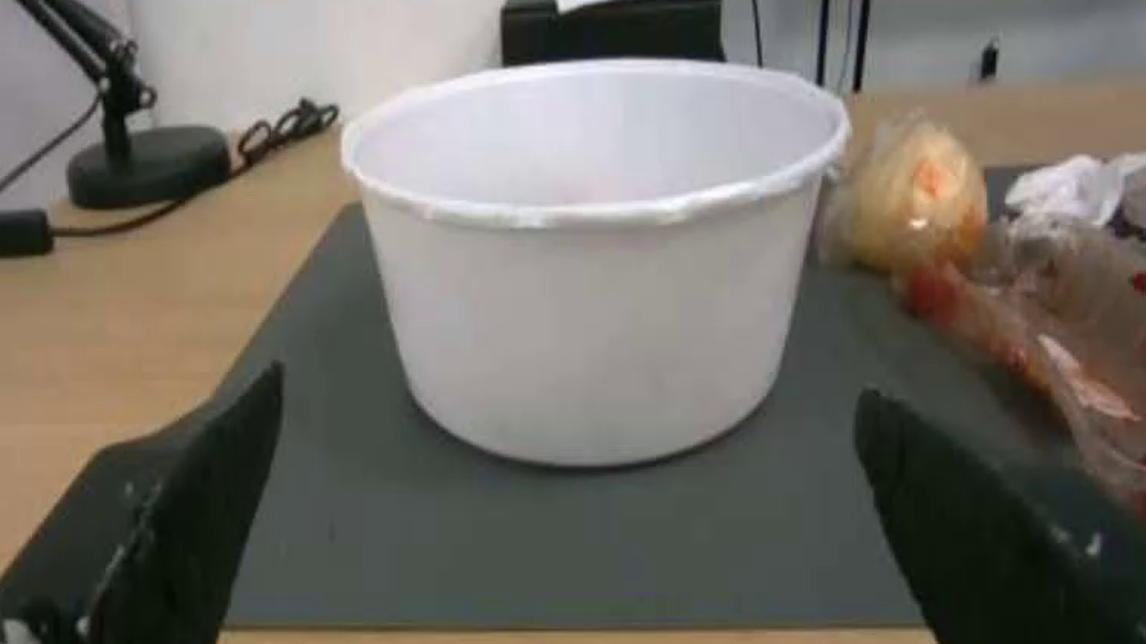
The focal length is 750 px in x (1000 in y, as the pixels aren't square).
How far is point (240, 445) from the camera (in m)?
0.113
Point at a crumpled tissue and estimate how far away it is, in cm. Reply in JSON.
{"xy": [1123, 193], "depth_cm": 43.5}
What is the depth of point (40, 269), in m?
0.547
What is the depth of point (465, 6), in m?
0.794
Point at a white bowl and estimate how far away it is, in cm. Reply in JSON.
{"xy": [602, 257], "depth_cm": 25.4}
